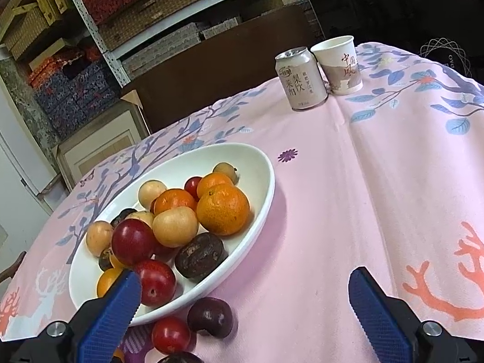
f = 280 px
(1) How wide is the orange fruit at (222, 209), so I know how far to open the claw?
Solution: 44mm.
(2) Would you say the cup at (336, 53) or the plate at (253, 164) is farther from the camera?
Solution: The cup.
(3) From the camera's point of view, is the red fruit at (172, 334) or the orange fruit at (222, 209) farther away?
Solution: The orange fruit.
